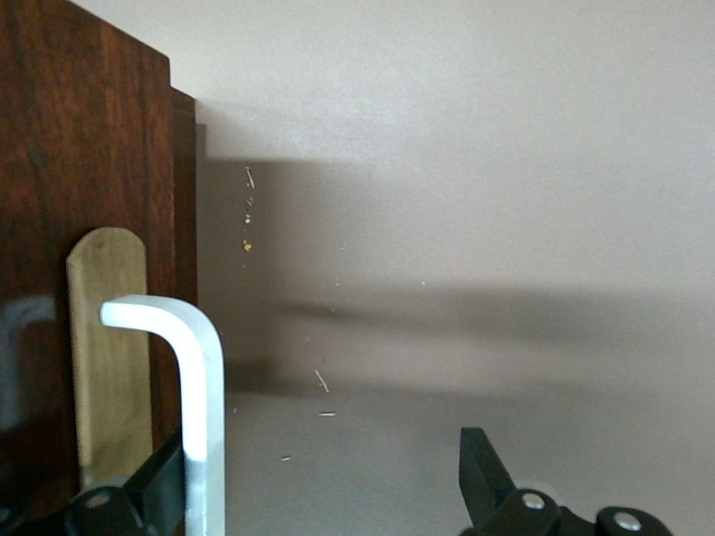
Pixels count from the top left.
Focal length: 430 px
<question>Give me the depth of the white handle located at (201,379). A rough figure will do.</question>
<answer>0.13 m</answer>
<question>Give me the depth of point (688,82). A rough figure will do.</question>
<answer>0.24 m</answer>
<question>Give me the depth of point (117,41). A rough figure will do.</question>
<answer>0.14 m</answer>
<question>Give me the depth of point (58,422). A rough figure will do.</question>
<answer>0.13 m</answer>
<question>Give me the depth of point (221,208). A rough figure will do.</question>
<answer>0.29 m</answer>
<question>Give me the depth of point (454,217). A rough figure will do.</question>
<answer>0.27 m</answer>
